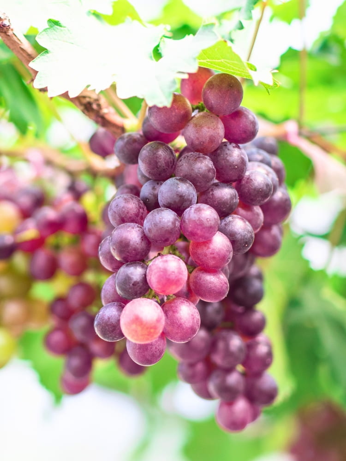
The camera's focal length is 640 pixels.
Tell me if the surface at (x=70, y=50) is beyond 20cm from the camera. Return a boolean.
true

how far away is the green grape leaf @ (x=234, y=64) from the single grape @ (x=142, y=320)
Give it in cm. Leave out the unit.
13.6

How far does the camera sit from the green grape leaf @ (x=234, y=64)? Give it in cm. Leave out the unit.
32.2

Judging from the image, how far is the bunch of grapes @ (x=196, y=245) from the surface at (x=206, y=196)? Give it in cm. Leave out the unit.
2.8

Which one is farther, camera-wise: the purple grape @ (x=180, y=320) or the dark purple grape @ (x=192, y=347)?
dark purple grape

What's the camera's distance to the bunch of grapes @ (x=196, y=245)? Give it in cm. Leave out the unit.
32.1

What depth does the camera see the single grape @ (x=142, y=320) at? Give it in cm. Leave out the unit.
29.0

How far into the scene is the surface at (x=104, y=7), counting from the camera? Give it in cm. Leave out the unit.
36.5

